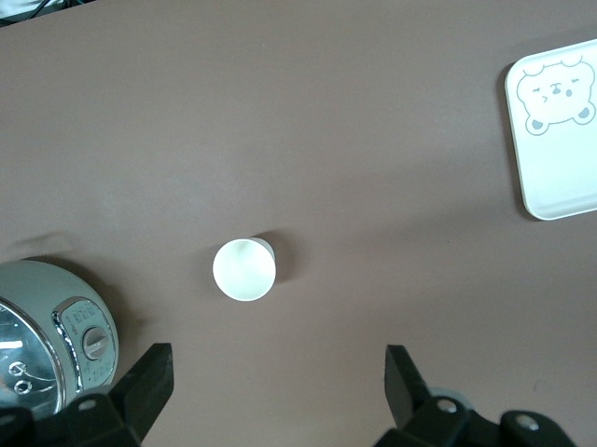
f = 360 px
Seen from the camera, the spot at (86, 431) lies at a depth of 9.5 centimetres.
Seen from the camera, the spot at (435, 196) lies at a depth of 50.5 centimetres.
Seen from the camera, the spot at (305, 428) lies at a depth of 55.0 centimetres.
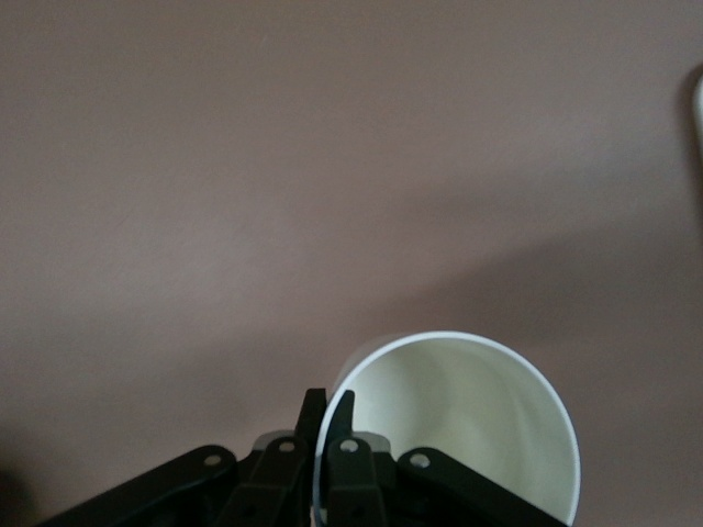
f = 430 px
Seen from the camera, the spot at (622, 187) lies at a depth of 33.3 centimetres.
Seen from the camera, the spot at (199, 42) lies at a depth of 32.8 centimetres.
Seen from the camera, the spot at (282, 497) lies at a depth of 9.4 centimetres.
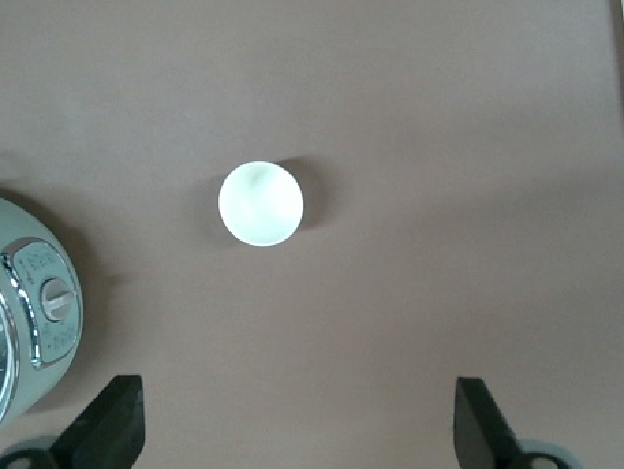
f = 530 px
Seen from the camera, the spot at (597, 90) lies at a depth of 52.4 centimetres.
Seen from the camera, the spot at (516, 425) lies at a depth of 59.9 centimetres.
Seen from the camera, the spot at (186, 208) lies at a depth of 56.9 centimetres.
